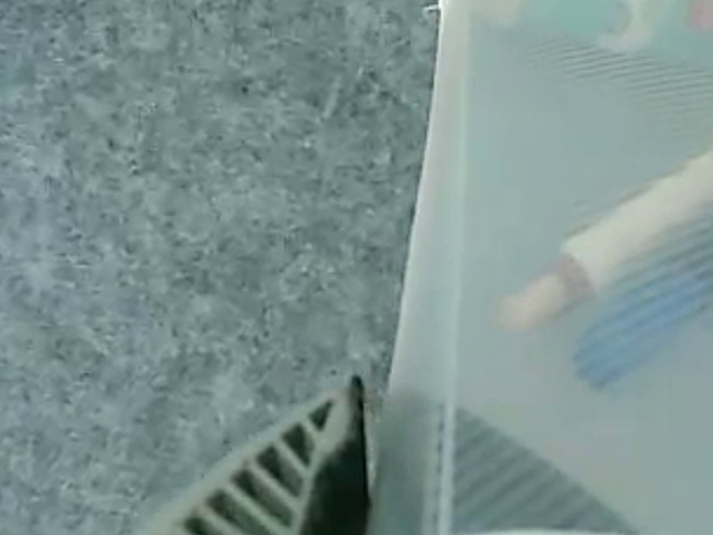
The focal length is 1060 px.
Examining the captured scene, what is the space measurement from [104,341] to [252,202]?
0.153ft

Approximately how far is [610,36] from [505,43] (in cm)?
2.4

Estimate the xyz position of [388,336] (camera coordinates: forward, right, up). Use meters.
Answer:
(0.248, 0.007, -0.016)

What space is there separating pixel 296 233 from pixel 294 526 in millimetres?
145

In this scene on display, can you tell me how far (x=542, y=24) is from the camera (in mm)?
231

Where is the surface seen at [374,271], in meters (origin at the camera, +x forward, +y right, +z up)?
(0.247, 0.004, -0.001)

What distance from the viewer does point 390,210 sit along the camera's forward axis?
246 millimetres

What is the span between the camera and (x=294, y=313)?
24.9 cm

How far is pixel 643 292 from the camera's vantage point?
21.3cm

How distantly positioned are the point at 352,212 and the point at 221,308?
38mm

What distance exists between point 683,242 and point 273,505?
0.136 m

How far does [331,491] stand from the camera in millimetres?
118

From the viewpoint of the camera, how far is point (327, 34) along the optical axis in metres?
0.245

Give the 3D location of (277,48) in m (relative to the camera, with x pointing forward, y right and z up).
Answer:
(0.246, -0.017, 0.050)

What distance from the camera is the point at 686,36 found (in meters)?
0.230

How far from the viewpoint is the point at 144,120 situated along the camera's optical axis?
24.9 cm

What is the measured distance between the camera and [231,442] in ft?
0.826

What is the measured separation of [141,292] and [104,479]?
45mm
